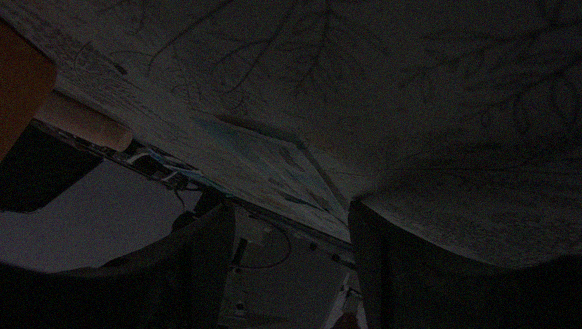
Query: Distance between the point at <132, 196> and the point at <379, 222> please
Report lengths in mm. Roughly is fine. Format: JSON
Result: {"answer_mm": 960}
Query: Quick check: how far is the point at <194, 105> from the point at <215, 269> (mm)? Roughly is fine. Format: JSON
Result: {"answer_mm": 65}
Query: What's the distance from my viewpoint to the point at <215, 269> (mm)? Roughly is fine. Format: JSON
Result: {"answer_mm": 109}
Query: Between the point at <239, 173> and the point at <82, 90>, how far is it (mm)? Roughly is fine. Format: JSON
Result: {"answer_mm": 133}
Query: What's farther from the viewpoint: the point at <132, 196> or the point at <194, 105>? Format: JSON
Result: {"answer": "point at <132, 196>"}
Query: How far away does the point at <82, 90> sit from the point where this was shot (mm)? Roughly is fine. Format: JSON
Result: {"answer_mm": 221}
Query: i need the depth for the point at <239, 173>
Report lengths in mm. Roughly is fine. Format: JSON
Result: {"answer_mm": 243}
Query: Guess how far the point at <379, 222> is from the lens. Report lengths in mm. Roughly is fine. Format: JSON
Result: {"answer_mm": 107}
